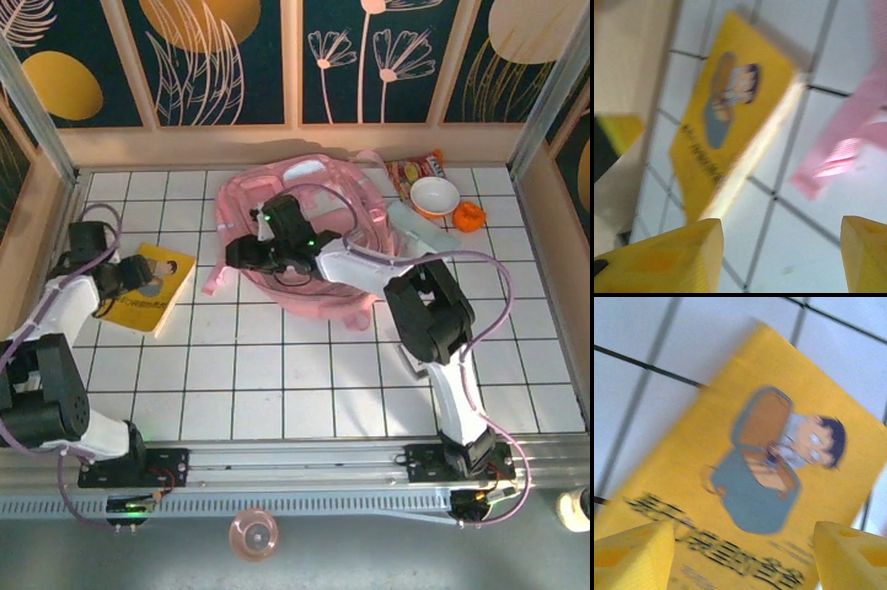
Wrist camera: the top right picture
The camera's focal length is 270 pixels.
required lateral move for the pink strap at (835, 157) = right
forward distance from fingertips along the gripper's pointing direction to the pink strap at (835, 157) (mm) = 99
